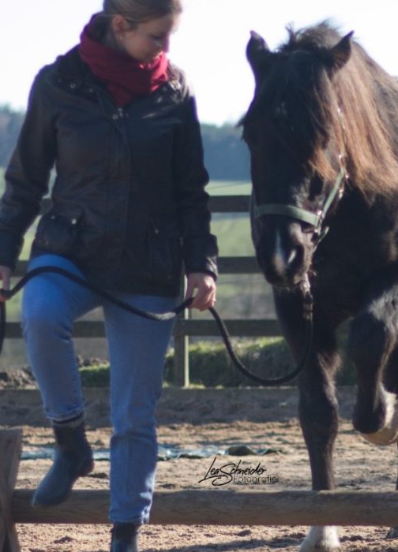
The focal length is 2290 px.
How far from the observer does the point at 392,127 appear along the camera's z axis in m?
9.99

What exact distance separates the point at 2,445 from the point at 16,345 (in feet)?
176

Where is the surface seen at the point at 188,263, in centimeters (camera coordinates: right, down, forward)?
(-4, -4, 810)

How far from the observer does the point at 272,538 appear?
34.6 ft

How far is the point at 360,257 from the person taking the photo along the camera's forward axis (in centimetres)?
932

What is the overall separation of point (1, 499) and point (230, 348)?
3.38 feet

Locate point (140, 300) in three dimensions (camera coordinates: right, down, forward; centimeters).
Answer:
(-20, 9, 790)

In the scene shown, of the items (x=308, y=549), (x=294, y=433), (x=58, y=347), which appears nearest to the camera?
(x=58, y=347)

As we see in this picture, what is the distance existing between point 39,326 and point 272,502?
1.30m

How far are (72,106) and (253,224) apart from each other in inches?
66.2

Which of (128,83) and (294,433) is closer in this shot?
(128,83)

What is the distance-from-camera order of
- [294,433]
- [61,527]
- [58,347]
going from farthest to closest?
[294,433] > [61,527] > [58,347]

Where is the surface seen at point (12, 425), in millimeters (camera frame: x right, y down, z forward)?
(-1658, 1329, 20357)

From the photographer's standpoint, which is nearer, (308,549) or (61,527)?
(308,549)

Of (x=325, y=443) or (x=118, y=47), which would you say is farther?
(x=325, y=443)

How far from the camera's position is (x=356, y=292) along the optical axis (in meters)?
9.47

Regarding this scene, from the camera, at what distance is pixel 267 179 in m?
8.14

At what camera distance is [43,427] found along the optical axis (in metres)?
20.5

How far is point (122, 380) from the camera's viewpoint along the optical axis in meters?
7.89

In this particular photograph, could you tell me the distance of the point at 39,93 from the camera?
7831mm

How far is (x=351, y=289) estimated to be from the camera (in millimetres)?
9413

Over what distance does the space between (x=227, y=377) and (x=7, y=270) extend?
1585 cm

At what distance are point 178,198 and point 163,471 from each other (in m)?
6.19
